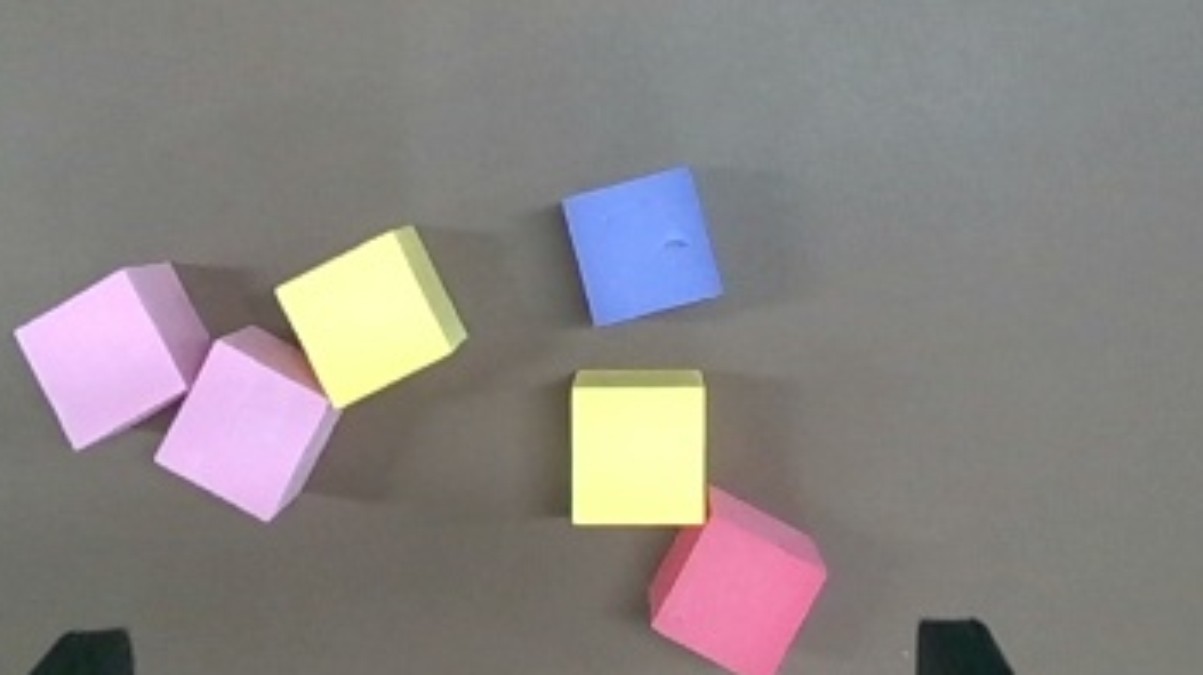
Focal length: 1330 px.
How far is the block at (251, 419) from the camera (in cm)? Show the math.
Real size ≈ 6.4 cm
Opposite edges: (194, 389), (318, 455)
Size in the image = √((318 - 194)² + (455 - 389)²) = 140 px
Distance = focal length · real size / size in the image = 1330 · 6.4 / 140 = 60.8 cm
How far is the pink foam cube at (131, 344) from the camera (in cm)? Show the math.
Real size ≈ 7.3 cm
Opposite edges: (43, 389), (193, 314)
Size in the image = √((193 - 43)² + (389 - 314)²) = 168 px
Distance = focal length · real size / size in the image = 1330 · 7.3 / 168 = 57.8 cm
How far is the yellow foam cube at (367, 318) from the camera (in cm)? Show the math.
Real size ≈ 6.6 cm
Opposite edges: (307, 348), (439, 283)
Size in the image = √((439 - 307)² + (348 - 283)²) = 147 px
Distance = focal length · real size / size in the image = 1330 · 6.6 / 147 = 59.7 cm
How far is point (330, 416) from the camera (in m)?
0.612
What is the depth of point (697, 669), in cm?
65.3
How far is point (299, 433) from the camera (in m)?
0.599
